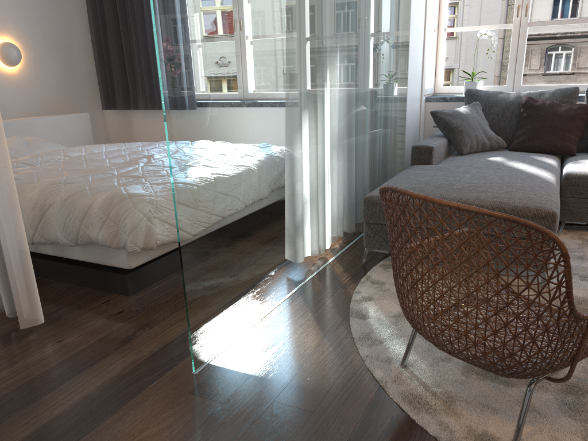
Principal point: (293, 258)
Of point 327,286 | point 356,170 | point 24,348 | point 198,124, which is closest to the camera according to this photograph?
point 198,124

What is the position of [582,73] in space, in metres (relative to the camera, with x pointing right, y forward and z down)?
(28.54, 50.23, -18.29)

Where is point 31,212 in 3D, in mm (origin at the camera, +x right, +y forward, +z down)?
(-1329, 2574, -233)

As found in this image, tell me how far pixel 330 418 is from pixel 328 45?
1861mm

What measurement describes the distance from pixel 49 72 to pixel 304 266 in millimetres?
3697

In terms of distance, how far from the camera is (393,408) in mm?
1670

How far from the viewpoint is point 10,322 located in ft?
7.73

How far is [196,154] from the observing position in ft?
5.73

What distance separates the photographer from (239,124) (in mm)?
1957

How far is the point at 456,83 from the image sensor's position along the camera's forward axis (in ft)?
188

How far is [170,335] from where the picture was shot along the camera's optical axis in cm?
219

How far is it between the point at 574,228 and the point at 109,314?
2.96 meters

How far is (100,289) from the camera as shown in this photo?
2.68 m

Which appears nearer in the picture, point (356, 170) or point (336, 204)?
point (336, 204)

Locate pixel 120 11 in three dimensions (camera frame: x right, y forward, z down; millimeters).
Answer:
(-1620, 4750, -2315)

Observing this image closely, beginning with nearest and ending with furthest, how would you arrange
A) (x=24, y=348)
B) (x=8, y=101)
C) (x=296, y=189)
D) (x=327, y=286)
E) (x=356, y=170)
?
(x=24, y=348)
(x=296, y=189)
(x=327, y=286)
(x=356, y=170)
(x=8, y=101)

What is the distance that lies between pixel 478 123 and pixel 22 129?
12.1ft

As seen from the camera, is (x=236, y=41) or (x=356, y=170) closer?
(x=236, y=41)

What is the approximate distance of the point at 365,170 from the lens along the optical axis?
334cm

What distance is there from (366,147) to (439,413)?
207 cm

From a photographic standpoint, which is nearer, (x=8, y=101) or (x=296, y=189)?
(x=296, y=189)

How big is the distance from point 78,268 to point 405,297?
72.6 inches

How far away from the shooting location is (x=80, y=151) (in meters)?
3.54
